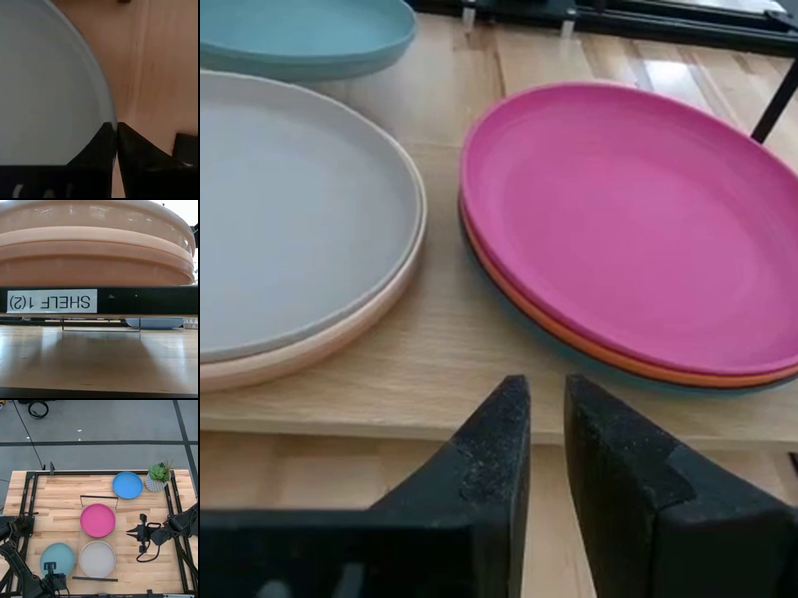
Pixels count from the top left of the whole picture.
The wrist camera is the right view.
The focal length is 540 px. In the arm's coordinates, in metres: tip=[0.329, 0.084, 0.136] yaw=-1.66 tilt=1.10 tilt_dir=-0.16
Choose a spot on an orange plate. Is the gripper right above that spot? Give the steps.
Orange plate: pixel (638, 366)
Spot straight below the gripper: (476, 592)
Error right in the picture ≈ 0.052 m
Error up in the picture ≈ 0.062 m
Picture right, in the arm's axes = (cos(yaw), sin(yaw)) = (cos(-1.66), sin(-1.66)) = (-0.089, -0.996)
Picture up, in the arm's axes = (-sin(yaw), cos(yaw)) = (0.996, -0.089)
Move = error right · picture right + error up · picture up = 0.052 · (-0.089, -0.996) + 0.062 · (0.996, -0.089) = (0.057, -0.057) m
New position = tip + move = (0.329, 0.084) + (0.057, -0.057) = (0.386, 0.027) m
Distance to move = √(0.057² + (-0.057)²) = 0.081 m
Lined up (within 0.02 m)? 0.081 ≥ 0.02, so no
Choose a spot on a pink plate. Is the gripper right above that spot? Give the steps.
Pink plate: pixel (654, 216)
Spot straight below the gripper: (476, 592)
Error right in the picture ≈ 0.083 m
Error up in the picture ≈ 0.171 m
Picture right, in the arm's axes = (cos(yaw), sin(yaw)) = (cos(-1.66), sin(-1.66)) = (-0.089, -0.996)
Picture up, in the arm's axes = (-sin(yaw), cos(yaw)) = (0.996, -0.089)
Move = error right · picture right + error up · picture up = 0.083 · (-0.089, -0.996) + 0.171 · (0.996, -0.089) = (0.163, -0.098) m
New position = tip + move = (0.329, 0.084) + (0.163, -0.098) = (0.492, -0.014) m
Distance to move = √(0.163² + (-0.098)²) = 0.190 m
Lined up (within 0.02 m)? 0.190 ≥ 0.02, so no
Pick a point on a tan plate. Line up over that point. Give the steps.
Tan plate: pixel (239, 370)
Spot straight below the gripper: (476, 592)
Error right in the picture ≈ -0.095 m
Error up in the picture ≈ 0.051 m
Picture right, in the arm's axes = (cos(yaw), sin(yaw)) = (cos(-1.66), sin(-1.66)) = (-0.089, -0.996)
Picture up, in the arm's axes = (-sin(yaw), cos(yaw)) = (0.996, -0.089)
Move = error right · picture right + error up · picture up = -0.095 · (-0.089, -0.996) + 0.051 · (0.996, -0.089) = (0.059, 0.090) m
New position = tip + move = (0.329, 0.084) + (0.059, 0.090) = (0.388, 0.174) m
Distance to move = √(0.059² + 0.090²) = 0.108 m
Already lined up (within 0.02 m)? 0.108 ≥ 0.02, so no
